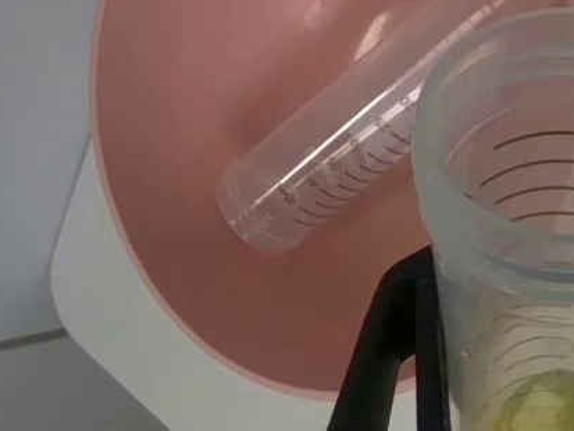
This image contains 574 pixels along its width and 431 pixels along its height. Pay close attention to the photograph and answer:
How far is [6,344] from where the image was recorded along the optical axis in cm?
41.9

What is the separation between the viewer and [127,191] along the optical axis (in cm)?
27.4

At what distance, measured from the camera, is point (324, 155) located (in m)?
0.260

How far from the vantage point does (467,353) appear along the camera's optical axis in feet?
0.344

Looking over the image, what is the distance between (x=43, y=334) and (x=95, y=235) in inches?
2.68

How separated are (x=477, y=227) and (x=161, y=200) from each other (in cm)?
19.7

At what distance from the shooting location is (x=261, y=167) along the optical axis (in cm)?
27.0

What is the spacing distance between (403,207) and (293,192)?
0.138ft

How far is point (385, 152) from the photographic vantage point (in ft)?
0.857

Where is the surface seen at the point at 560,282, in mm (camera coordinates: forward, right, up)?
(87, 28, -7)

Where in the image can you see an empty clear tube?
(371, 148)

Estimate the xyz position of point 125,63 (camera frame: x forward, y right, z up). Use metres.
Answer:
(0.277, -0.044, 0.043)

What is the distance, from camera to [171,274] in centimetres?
26.8

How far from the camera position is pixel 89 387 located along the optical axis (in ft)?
1.580

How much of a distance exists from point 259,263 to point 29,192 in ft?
0.449
